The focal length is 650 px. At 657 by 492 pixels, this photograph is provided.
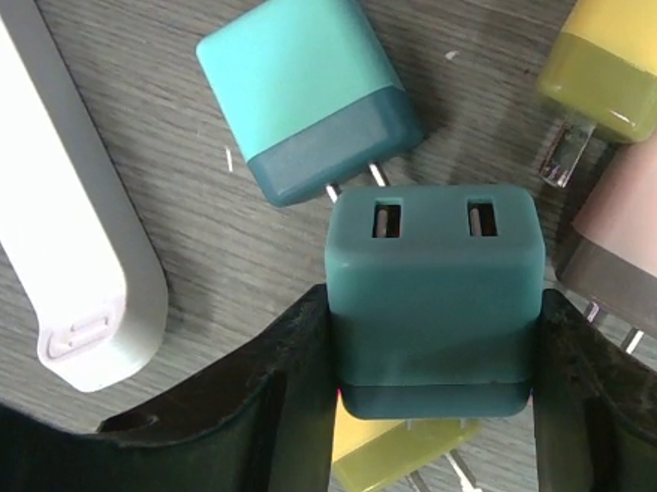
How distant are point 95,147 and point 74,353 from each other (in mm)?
58

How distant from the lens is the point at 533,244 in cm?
11.3

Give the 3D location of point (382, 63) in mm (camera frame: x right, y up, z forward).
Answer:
(13, 43, 152)

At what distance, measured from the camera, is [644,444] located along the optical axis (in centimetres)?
5.8

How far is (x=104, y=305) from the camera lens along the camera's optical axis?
184 mm

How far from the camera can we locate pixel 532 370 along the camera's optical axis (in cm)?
12.5

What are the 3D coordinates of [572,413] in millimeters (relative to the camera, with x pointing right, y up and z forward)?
(35, -24, 90)

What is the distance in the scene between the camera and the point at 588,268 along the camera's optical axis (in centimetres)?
14.2

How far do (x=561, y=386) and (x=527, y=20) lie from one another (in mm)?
105

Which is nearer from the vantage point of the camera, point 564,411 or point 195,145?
point 564,411

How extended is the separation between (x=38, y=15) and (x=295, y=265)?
0.101 meters

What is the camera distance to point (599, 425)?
0.075 meters

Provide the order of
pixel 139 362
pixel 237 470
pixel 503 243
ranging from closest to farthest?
pixel 237 470 → pixel 503 243 → pixel 139 362

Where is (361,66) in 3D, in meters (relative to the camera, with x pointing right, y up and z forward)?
(0.008, 0.042, 0.150)

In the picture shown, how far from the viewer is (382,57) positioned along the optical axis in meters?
0.154

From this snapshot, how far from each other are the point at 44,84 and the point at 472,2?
0.117 metres

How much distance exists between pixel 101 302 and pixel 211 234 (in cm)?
3.4

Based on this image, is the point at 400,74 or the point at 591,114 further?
the point at 400,74

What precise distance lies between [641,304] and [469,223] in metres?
0.052

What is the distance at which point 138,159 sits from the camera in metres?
0.199

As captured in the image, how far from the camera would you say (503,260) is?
0.113 meters

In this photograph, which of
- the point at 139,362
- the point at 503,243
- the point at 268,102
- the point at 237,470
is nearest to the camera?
the point at 237,470
